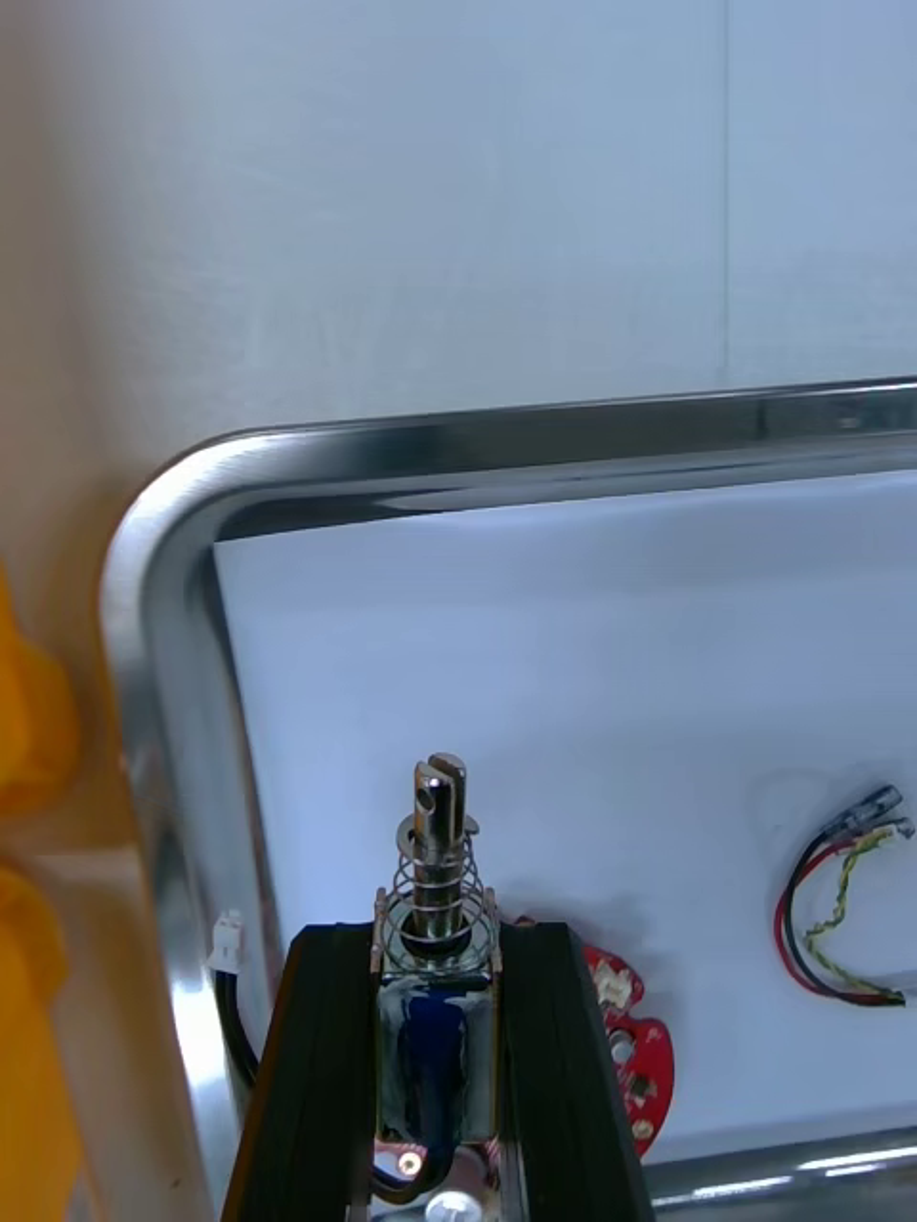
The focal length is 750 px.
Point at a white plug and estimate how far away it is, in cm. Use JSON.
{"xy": [232, 944], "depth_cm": 18.4}
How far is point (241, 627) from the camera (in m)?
0.184
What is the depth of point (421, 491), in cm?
17.0
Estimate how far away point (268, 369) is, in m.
0.176
